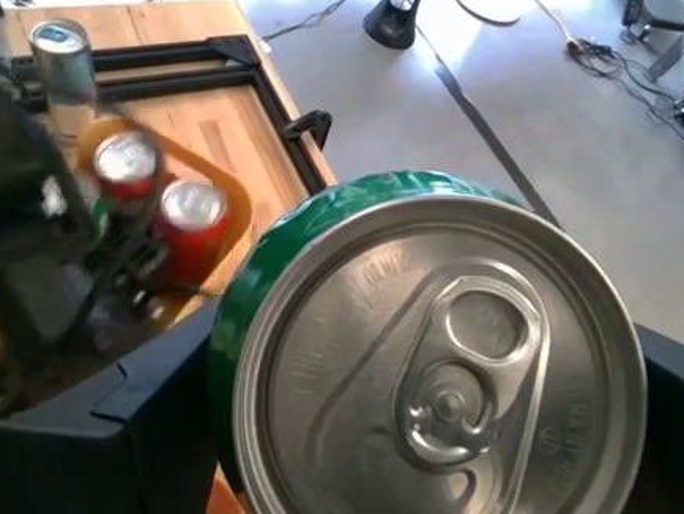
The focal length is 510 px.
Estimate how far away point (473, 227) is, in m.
0.078
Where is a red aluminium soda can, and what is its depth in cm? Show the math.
Position in the image: (193, 213)
Edge pixels: (186, 282), (196, 182)
Span in pixels = √((196 - 186)² + (282 - 182)²) = 100 px
Physical span ≈ 9.4 cm
Distance = focal length · physical span / span in pixels = 510 · 9.4 / 100 = 47.9 cm
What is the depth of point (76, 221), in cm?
29.8
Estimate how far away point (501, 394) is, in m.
0.073
